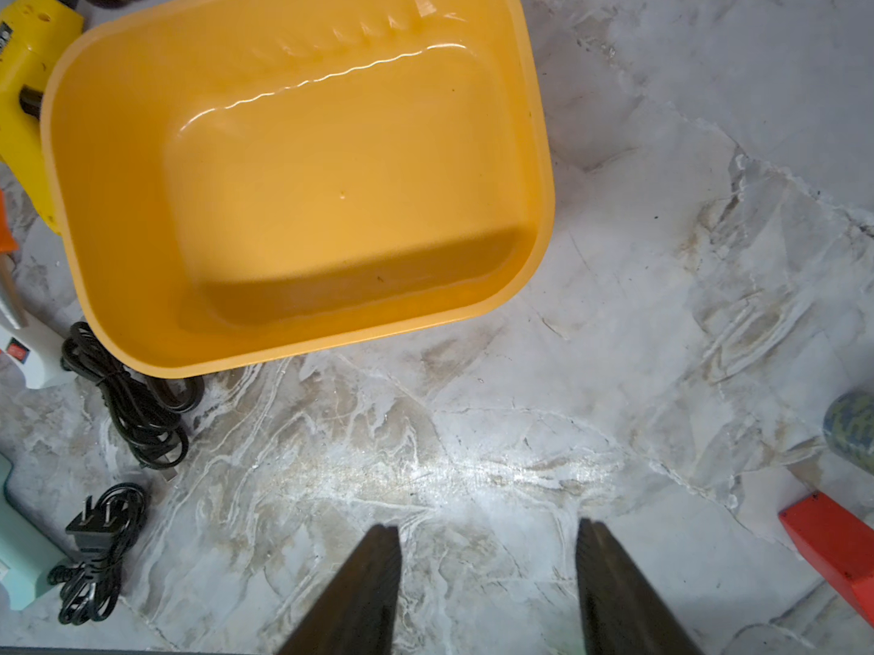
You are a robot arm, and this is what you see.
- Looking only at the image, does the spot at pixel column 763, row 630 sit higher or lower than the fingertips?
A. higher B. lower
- B. lower
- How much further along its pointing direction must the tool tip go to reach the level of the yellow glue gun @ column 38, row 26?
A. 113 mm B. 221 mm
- B. 221 mm
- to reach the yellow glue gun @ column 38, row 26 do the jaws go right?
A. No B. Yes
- A. No
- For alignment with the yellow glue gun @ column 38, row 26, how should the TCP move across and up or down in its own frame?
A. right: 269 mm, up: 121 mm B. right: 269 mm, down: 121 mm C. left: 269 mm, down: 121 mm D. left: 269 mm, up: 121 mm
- D. left: 269 mm, up: 121 mm
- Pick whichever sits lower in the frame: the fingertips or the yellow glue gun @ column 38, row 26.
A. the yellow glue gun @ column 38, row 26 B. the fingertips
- B. the fingertips
